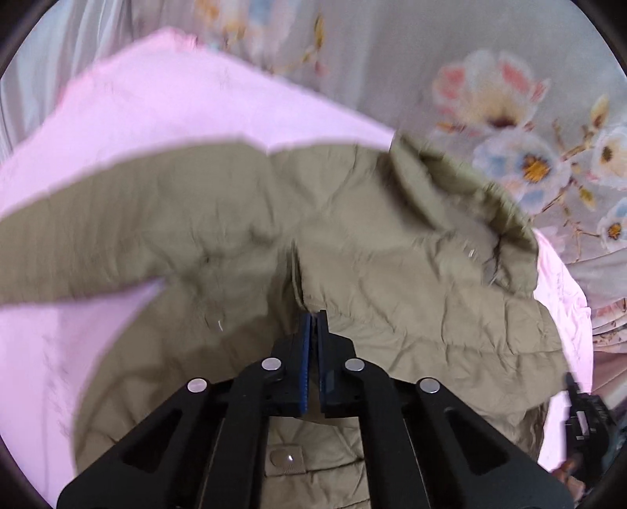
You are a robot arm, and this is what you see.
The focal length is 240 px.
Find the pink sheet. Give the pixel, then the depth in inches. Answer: <137, 113>, 8 inches
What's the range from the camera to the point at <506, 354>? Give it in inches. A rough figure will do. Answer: ~7 inches.
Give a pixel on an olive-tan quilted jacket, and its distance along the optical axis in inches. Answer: <392, 266>, 8 inches
